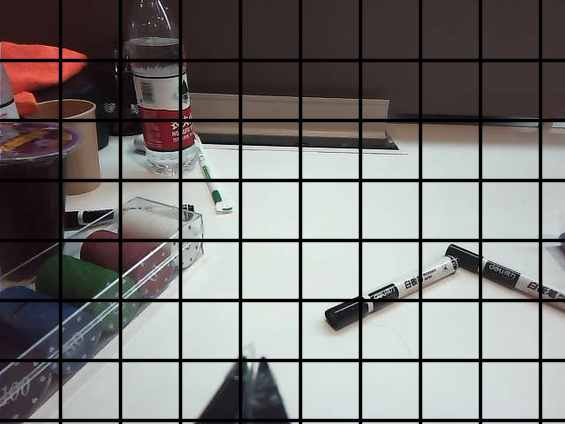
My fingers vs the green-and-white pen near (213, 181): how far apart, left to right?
3.6 inches to the left
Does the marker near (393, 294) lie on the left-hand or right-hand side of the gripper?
right
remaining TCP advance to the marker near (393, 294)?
7.4 inches
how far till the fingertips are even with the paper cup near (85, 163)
14.3 inches
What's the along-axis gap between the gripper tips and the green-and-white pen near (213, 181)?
15.3 inches
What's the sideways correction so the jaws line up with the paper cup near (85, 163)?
9.0 inches to the left
